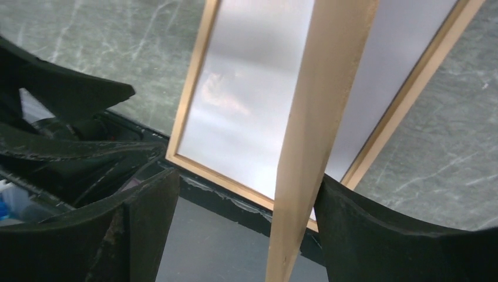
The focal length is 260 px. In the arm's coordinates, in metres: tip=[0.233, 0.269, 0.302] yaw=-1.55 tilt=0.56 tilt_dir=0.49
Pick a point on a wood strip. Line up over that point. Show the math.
Wood strip: at (462, 14)
Spot straight below the gripper: (300, 87)
Gap right in the picture ≈ 0.194 m
Gap up in the picture ≈ 0.102 m
Picture right, in the arm's axes = (cos(yaw), sin(yaw)) = (cos(-1.55), sin(-1.55)) = (0.021, -1.000)
Picture up, in the arm's axes = (-sin(yaw), cos(yaw)) = (1.000, 0.021)
Move = gap right × picture right + gap up × picture up = 0.194 × (0.021, -1.000) + 0.102 × (1.000, 0.021) = (0.106, -0.192) m
Goal = tip + move = (0.233, 0.269) + (0.106, -0.192) = (0.339, 0.077) m
Distance to move = √(0.106² + (-0.192)²) = 0.219 m
Lined up before the move (within 0.02 m)? 0.219 ≥ 0.02, so no
